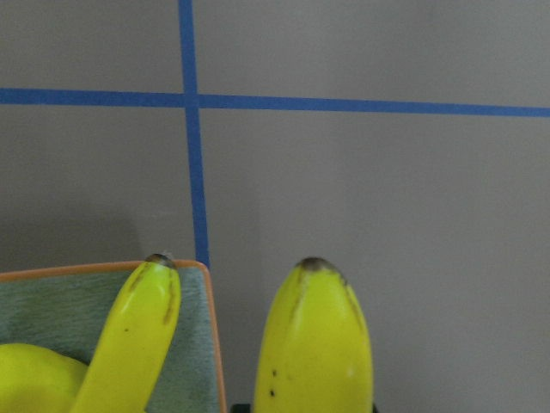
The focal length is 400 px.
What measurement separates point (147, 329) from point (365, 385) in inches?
4.58

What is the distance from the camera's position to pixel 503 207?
0.411 m

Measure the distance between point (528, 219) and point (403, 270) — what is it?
16.7cm

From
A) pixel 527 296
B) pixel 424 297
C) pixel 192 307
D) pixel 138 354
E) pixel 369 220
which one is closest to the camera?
pixel 138 354

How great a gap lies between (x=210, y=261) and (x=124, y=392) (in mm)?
126

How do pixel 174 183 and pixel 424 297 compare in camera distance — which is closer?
pixel 174 183

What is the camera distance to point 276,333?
12.6 cm

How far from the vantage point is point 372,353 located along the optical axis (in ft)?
1.185

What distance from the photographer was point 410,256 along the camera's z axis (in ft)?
1.219

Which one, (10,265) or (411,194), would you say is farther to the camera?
(411,194)

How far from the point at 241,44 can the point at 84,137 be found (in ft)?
0.437

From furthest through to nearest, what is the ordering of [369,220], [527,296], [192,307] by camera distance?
[527,296]
[369,220]
[192,307]

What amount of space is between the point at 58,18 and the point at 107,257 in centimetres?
16.2

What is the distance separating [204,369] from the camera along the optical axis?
0.818 ft

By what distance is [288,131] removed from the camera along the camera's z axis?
32.2 cm

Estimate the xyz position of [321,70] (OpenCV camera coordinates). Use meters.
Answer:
(0.039, -0.114, 0.330)

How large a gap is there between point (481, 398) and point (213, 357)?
319 millimetres

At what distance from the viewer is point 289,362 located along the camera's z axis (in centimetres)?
11.7

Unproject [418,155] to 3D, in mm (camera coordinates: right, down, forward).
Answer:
(132, -49, 369)

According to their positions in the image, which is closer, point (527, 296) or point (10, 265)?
point (10, 265)

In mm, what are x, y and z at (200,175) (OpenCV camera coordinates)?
(-56, -25, 299)

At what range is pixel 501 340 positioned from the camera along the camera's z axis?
419mm

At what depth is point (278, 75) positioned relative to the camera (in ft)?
1.040
